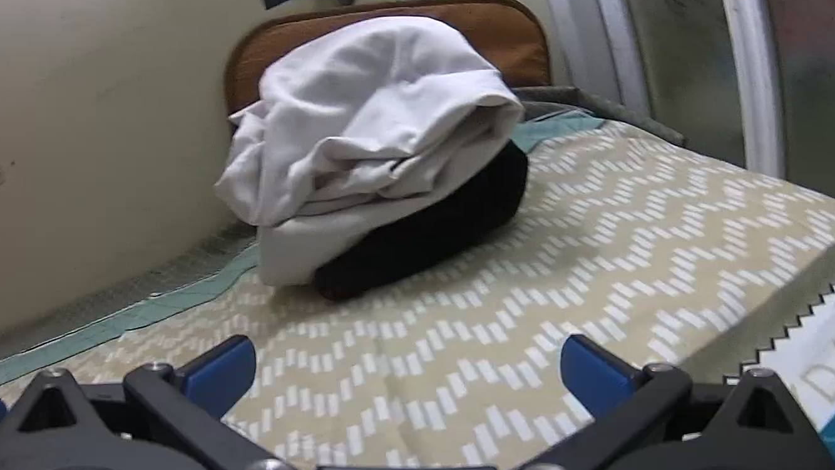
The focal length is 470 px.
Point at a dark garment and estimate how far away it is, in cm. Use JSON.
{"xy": [400, 248], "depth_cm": 26.5}
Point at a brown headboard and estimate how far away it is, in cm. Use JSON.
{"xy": [501, 27], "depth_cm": 46.3}
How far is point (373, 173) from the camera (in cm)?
23.6
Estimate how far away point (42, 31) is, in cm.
32.9
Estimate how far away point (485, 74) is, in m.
0.24
